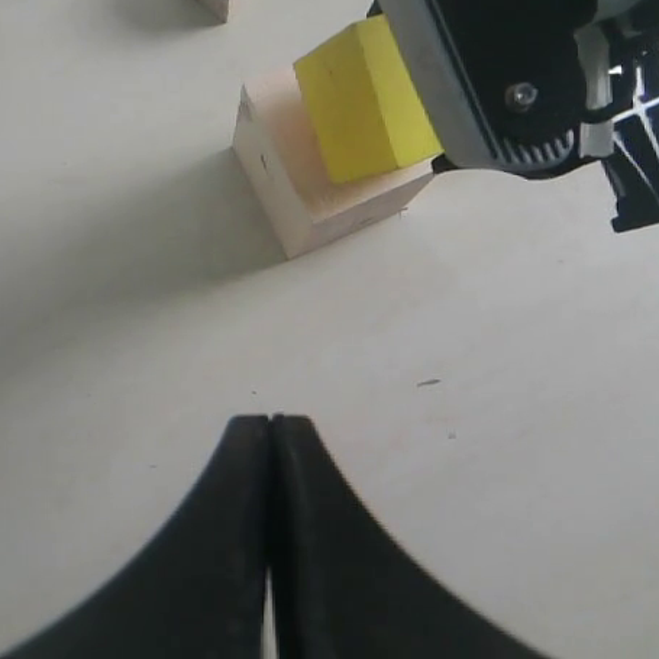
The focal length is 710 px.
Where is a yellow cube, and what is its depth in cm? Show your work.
Location: (374, 129)
Endpoints: (332, 38), (389, 171)
Span in the image = √((389 - 332)² + (171 - 38)²) = 145 px
True span ≈ 5.7 cm
Depth = focal length · true span / span in the image = 710 · 5.7 / 145 = 27.9 cm
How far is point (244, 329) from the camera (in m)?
0.411
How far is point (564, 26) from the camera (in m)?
0.168
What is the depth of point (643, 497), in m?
0.417
